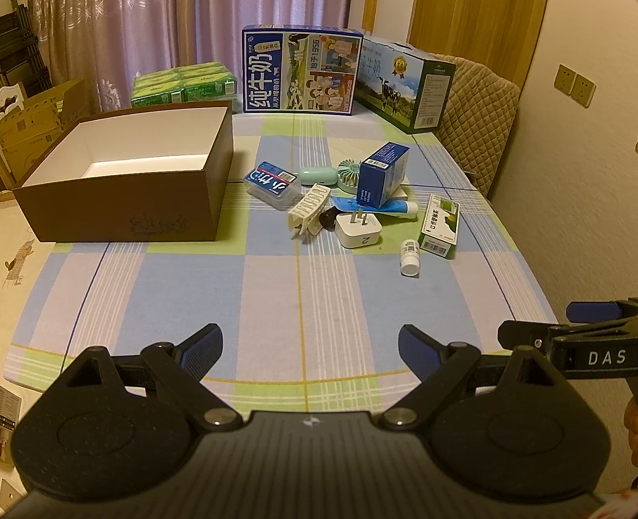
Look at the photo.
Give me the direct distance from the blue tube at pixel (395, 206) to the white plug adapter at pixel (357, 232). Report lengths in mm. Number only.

91

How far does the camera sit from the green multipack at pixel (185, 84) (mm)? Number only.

608

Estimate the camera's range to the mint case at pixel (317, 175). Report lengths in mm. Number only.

516

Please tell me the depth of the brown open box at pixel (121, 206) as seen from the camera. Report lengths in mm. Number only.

348

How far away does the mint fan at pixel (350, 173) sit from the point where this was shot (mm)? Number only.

510

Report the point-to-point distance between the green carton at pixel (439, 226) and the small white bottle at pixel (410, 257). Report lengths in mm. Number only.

87

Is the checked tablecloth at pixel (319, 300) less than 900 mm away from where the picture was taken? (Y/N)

Y

